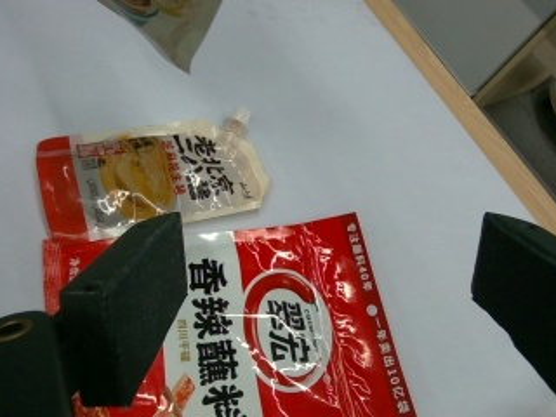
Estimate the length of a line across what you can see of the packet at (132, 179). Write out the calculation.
Actual size ≈ 15.8 cm
Edges: (42, 193), (259, 161)
Apparent size = sqrt((259 - 42)^2 + (193 - 161)^2) = 219 px
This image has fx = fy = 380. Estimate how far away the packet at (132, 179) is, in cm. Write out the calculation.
Distance from the camera = focal length * actual size / apparent size = 380 * 15.8 / 219 = 27.4 cm
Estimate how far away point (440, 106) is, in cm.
46.2
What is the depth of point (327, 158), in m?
0.361
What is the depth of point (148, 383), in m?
0.217
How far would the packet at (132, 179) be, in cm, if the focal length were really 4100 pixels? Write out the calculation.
Distance from the camera = focal length * actual size / apparent size = 4100 * 15.8 / 219 = 295.8 cm
